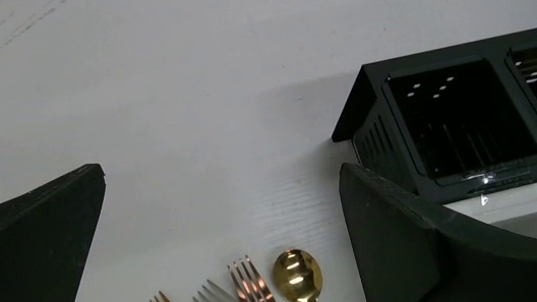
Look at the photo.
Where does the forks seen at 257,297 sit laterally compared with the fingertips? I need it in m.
Close to 0.026 m right.

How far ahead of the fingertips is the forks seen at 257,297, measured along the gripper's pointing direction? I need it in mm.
17 mm forward.

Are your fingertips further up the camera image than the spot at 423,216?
Yes.

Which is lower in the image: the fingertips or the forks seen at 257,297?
The forks seen at 257,297 is lower in the image.

